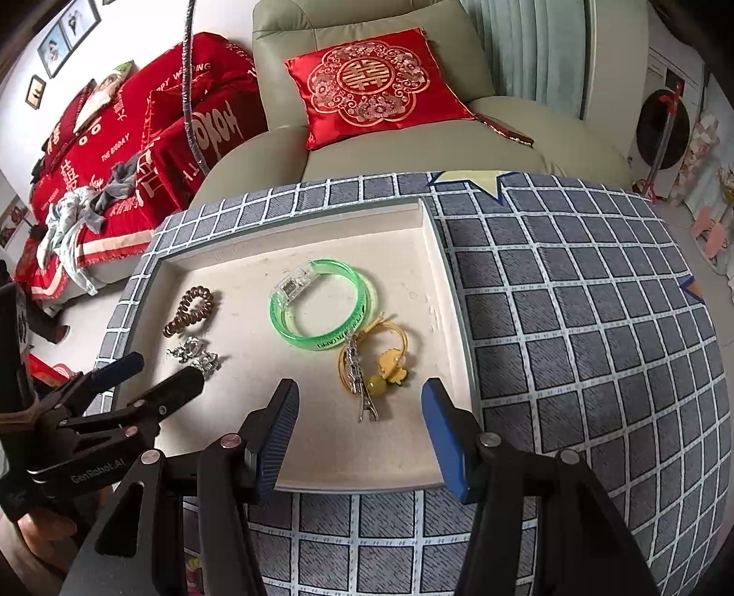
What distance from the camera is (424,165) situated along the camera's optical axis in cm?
47.4

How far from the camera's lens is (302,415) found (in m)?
0.176

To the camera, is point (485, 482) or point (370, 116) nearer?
point (485, 482)

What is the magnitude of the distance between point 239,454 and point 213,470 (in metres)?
0.011

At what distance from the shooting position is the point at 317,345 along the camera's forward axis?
19.3 cm

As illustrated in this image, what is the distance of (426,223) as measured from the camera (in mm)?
232

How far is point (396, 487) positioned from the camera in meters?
0.117

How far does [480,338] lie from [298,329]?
135 millimetres

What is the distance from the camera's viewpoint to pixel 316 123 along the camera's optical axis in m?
0.607

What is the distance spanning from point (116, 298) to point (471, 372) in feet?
5.898

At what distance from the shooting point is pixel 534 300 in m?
0.197

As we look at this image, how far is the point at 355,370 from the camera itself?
17.7 cm

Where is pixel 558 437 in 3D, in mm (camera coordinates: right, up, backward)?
(126, -88, -139)

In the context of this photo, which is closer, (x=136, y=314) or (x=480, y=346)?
(x=480, y=346)

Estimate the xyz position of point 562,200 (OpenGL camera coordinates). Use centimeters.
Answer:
(21.8, 11.1, -25.1)

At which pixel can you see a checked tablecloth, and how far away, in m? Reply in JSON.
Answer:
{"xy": [576, 322], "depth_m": 0.179}

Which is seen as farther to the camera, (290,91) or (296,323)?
(290,91)

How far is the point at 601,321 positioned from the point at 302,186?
1.144ft
